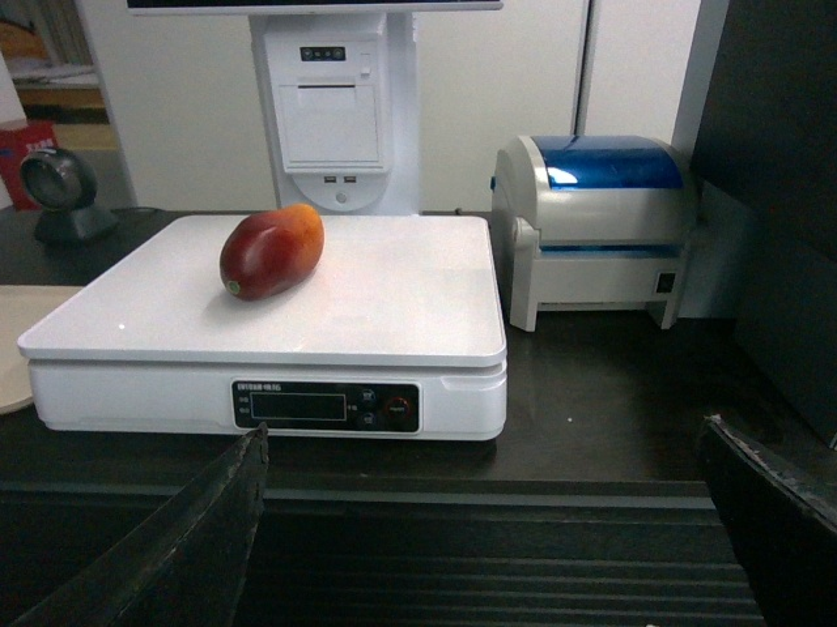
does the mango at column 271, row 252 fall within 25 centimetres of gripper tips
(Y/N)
N.
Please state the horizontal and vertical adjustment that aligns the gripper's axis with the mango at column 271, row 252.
13.5 centimetres left and 8.2 centimetres down.
